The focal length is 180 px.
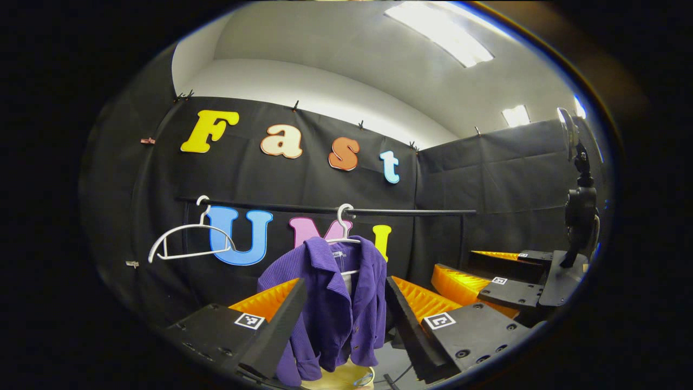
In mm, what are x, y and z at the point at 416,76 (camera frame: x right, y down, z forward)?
(961, -1870, 1662)

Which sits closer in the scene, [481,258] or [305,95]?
[481,258]

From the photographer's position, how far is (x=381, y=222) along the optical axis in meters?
1.059

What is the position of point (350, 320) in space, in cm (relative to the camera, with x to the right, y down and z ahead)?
(0.9, 28.1, 26.4)

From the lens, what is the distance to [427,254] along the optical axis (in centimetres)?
103.1

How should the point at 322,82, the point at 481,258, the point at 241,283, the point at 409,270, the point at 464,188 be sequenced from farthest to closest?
1. the point at 322,82
2. the point at 409,270
3. the point at 464,188
4. the point at 481,258
5. the point at 241,283

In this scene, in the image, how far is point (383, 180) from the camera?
1.122 metres

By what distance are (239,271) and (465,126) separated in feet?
11.901

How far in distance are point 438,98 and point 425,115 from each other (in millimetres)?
514

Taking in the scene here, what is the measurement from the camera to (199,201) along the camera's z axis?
349 millimetres

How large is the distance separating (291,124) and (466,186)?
3.829 feet

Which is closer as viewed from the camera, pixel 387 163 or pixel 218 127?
pixel 218 127

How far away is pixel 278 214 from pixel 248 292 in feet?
1.555

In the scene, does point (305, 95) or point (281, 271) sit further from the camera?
point (305, 95)

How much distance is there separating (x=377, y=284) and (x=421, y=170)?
3.895ft

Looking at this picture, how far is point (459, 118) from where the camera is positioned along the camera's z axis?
217.5 centimetres

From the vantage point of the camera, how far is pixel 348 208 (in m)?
0.401

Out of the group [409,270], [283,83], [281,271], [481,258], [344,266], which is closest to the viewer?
[281,271]

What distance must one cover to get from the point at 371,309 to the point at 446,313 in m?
0.403

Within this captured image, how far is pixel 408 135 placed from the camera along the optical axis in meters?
2.073

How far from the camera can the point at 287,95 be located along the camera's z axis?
1525 mm

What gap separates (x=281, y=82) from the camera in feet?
4.997

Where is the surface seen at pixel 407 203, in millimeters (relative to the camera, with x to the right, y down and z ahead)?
(442, 57, 1182)
